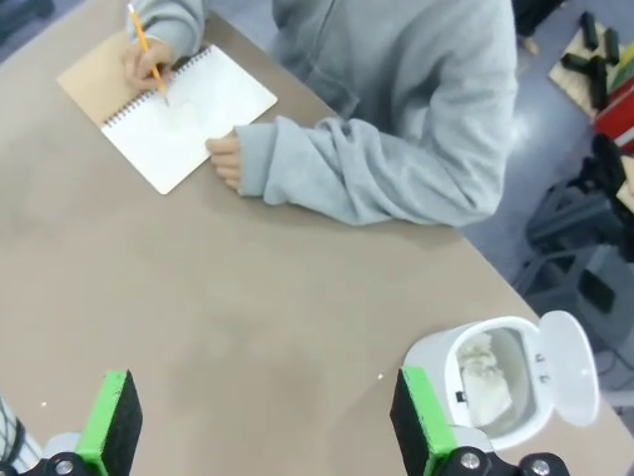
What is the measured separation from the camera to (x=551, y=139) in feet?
6.04

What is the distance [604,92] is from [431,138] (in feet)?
6.37

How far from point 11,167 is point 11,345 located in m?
0.25

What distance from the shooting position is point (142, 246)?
54.0 centimetres

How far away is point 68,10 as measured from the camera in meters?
1.64

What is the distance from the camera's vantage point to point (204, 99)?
1.989 feet

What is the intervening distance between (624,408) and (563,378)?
1.67 m

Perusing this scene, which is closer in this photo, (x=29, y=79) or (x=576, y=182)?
(x=29, y=79)

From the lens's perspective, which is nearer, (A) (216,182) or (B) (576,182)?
(A) (216,182)

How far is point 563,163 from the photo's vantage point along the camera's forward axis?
1.81 m

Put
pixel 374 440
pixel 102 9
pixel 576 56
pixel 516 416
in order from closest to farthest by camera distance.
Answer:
pixel 516 416 → pixel 374 440 → pixel 102 9 → pixel 576 56

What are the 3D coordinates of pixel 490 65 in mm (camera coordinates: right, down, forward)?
(201, -203, 481)

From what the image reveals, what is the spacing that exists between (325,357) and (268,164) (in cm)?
24.0

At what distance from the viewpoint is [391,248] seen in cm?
58.5

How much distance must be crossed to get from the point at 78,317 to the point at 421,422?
0.51 metres

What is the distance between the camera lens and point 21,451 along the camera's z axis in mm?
553

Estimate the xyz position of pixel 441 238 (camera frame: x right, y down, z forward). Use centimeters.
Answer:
(16.8, -0.1, 60.1)

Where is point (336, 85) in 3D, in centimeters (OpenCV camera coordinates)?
(3.0, -23.1, 66.5)

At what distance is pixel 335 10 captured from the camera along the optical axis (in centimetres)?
56.1

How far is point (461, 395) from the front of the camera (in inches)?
16.29

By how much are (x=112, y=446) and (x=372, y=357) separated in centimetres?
46.8

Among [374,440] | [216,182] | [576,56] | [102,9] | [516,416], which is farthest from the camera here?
[576,56]

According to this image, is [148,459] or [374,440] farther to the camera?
[374,440]
